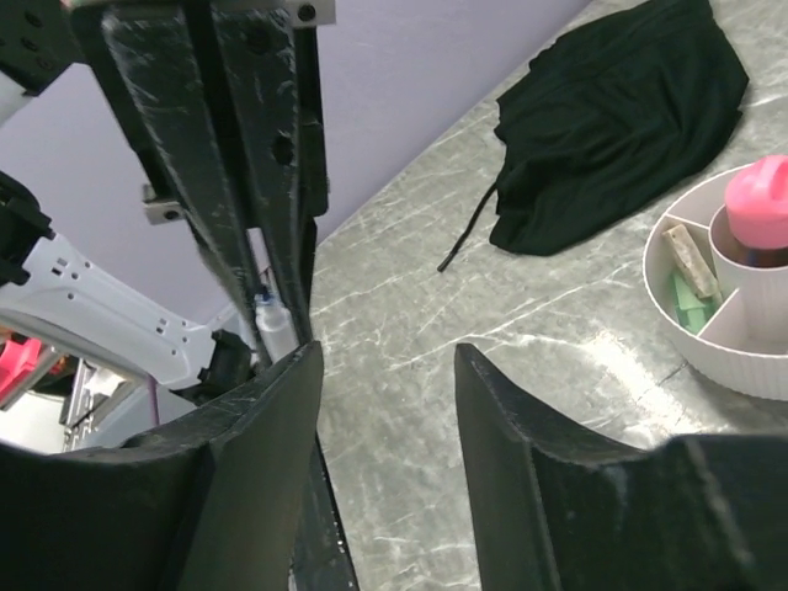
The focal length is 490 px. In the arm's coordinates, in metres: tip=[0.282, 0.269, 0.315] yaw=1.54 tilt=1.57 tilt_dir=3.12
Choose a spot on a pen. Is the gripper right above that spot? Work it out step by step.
Pen: pixel (273, 325)
Where the gripper would land: (634, 544)
Offset right in the image ≈ -0.036 m
Offset up in the image ≈ 0.015 m
Image right, in the arm's axes = (cos(yaw), sin(yaw)) = (cos(1.54), sin(1.54)) = (0.031, 1.000)
Image up, in the arm's axes = (-sin(yaw), cos(yaw)) = (-1.000, 0.031)
Move = offset right × image right + offset up × image up = -0.036 × (0.031, 1.000) + 0.015 × (-1.000, 0.031) = (-0.016, -0.036) m
Target = tip + move = (0.282, 0.269) + (-0.016, -0.036) = (0.266, 0.233) m
Distance to move = √((-0.016)² + (-0.036)²) = 0.039 m
Lined up (within 0.02 m)? 0.039 ≥ 0.02, so no
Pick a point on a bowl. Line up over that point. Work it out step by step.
Bowl: pixel (739, 357)
Where the gripper would land: (634, 544)
Offset right in the image ≈ 0.103 m
Offset up in the image ≈ 0.071 m
Image right, in the arm's axes = (cos(yaw), sin(yaw)) = (cos(1.54), sin(1.54)) = (0.031, 1.000)
Image up, in the arm's axes = (-sin(yaw), cos(yaw)) = (-1.000, 0.031)
Move = offset right × image right + offset up × image up = 0.103 × (0.031, 1.000) + 0.071 × (-1.000, 0.031) = (-0.068, 0.105) m
Target = tip + move = (0.282, 0.269) + (-0.068, 0.105) = (0.214, 0.374) m
Distance to move = √((-0.068)² + 0.105²) = 0.125 m
Lined up before moving (within 0.02 m)? 0.125 ≥ 0.02, so no
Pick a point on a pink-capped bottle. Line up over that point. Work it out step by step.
Pink-capped bottle: pixel (754, 203)
Where the gripper would land: (634, 544)
Offset right in the image ≈ 0.136 m
Offset up in the image ≈ 0.123 m
Image right, in the arm's axes = (cos(yaw), sin(yaw)) = (cos(1.54), sin(1.54)) = (0.031, 1.000)
Image up, in the arm's axes = (-sin(yaw), cos(yaw)) = (-1.000, 0.031)
Move = offset right × image right + offset up × image up = 0.136 × (0.031, 1.000) + 0.123 × (-1.000, 0.031) = (-0.119, 0.140) m
Target = tip + move = (0.282, 0.269) + (-0.119, 0.140) = (0.163, 0.409) m
Distance to move = √((-0.119)² + 0.140²) = 0.184 m
Lined up before moving (within 0.02 m)? 0.184 ≥ 0.02, so no
